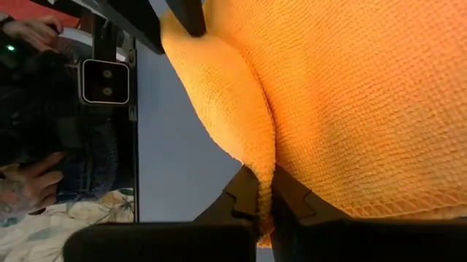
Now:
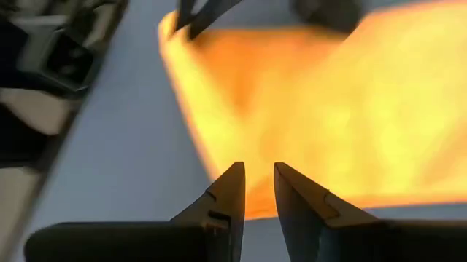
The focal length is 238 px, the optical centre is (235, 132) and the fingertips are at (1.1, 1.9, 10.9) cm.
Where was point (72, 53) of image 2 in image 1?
[106, 74]
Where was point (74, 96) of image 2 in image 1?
[130, 109]
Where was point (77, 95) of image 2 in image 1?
[130, 109]
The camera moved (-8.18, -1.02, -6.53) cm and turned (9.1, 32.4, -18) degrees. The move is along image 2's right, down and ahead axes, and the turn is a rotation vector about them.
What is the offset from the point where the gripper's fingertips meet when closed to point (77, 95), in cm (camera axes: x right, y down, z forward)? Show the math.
Match in image 1: (130, 109)
Lens distortion: small
Corrected for the turn = (130, 109) rotated by (-9.1, -32.4, 18) degrees = (-93, 66)
Parallax in x = -93 - 77 = -170 px
Pixels from centre = -93 - 235 = -328 px
Depth = (focal length * move right - pixels from centre * move ahead) / parallax = (238 * (-8.18) - (-328) * (-6.53)) / (-170) = (-1946.84 - 2141.84) / (-170) = -4088.68 / (-170) = 24.1 cm
Right of the camera ≈ -16.2 cm
Down from the camera ≈ -3.8 cm
Offset = (right, down, depth) - fingertips = (-16.2, -3.8, 24.1) - (1.1, 1.9, 10.9) = (-17.3, -5.7, 13.2) cm
If I closed now, would that point be between the fingertips? no
